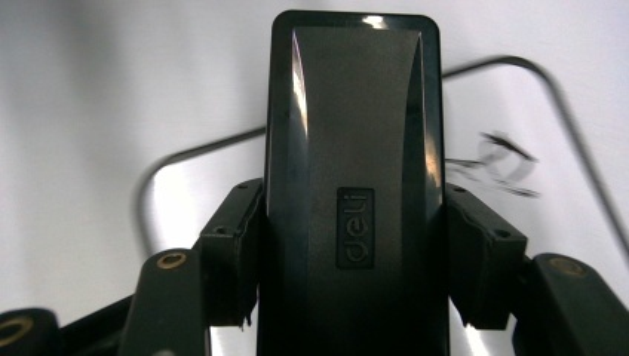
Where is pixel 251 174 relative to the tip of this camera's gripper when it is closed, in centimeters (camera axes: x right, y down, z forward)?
(-3.1, -0.8, 0.2)

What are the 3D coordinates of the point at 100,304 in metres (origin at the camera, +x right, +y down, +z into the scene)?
(-0.073, 0.043, 0.109)

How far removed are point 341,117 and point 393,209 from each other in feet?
0.08

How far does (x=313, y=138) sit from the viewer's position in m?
0.08

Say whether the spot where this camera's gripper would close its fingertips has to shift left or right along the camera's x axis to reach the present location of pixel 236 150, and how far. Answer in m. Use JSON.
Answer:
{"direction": "left", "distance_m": 0.037}

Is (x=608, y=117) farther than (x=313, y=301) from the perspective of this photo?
Yes

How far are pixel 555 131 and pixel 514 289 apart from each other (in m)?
0.09

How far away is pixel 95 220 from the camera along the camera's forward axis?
0.372 feet

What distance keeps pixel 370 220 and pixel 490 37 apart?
104 mm

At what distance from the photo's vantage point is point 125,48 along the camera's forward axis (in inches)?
4.88

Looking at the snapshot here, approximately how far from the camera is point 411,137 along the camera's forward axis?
3.10 inches

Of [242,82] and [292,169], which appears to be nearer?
[292,169]

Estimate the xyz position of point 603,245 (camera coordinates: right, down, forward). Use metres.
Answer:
(0.104, 0.024, 0.115)

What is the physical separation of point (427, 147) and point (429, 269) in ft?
0.10

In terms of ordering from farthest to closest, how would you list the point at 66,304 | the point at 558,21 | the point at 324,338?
1. the point at 558,21
2. the point at 66,304
3. the point at 324,338

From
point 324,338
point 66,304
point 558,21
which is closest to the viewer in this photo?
point 324,338

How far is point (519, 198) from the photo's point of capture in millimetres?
117

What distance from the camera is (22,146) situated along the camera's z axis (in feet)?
0.38

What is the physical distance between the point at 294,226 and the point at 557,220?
3.97 inches

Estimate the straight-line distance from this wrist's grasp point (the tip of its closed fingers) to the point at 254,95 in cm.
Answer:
5.0

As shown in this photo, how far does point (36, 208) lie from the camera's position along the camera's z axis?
0.373ft

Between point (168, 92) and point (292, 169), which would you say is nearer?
point (292, 169)

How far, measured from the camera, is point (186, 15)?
5.00 inches

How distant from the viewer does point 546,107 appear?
123 millimetres

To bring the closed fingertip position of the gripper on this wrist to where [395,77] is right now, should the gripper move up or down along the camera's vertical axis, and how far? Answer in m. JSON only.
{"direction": "up", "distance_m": 0.032}

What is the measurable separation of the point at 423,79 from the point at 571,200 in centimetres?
8.3

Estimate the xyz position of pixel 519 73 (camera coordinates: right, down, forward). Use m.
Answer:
(0.080, -0.041, 0.125)
